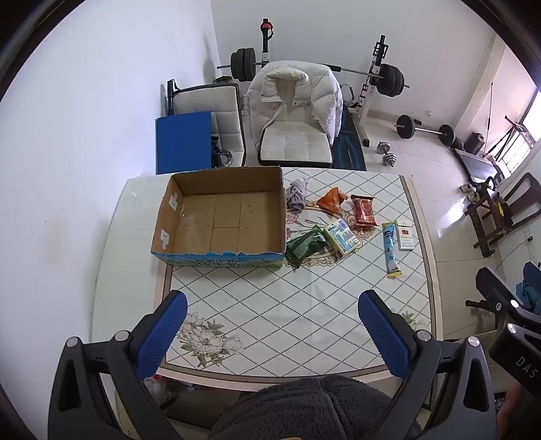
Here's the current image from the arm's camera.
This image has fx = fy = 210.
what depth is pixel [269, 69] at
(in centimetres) 92.9cm
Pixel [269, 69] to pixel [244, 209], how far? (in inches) 36.2in
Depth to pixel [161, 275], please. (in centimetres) 53.1cm
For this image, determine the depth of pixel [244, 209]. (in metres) 0.610m
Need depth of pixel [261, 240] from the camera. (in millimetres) 566mm
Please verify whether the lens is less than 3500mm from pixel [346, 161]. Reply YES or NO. YES
